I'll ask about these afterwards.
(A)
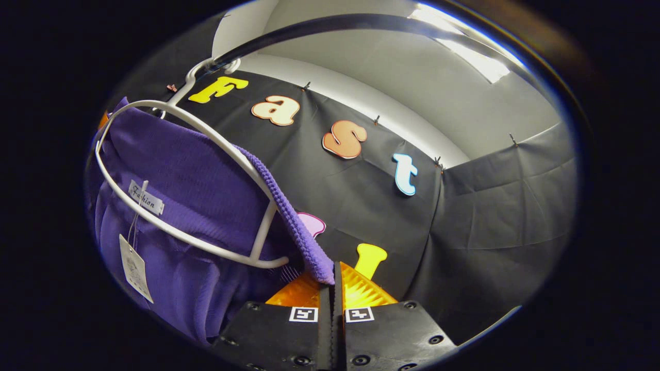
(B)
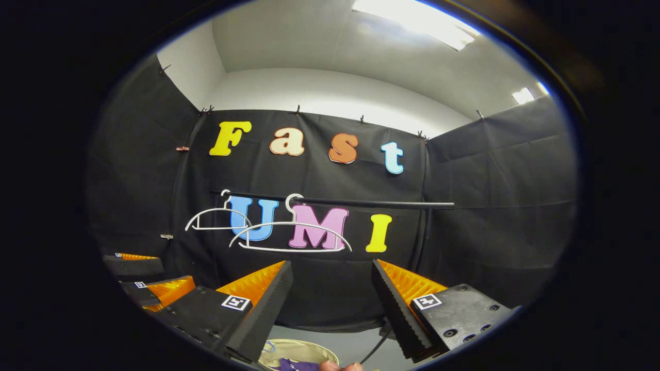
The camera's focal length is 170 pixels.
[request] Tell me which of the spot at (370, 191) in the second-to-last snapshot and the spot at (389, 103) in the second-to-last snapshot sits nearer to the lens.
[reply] The spot at (370, 191) in the second-to-last snapshot.
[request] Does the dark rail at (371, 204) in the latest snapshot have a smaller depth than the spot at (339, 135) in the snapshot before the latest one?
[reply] Yep.
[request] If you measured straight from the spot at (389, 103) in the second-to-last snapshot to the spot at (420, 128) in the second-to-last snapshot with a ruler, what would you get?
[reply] Approximately 47.2 cm.
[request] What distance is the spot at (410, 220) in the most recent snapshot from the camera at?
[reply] Approximately 110.5 cm.
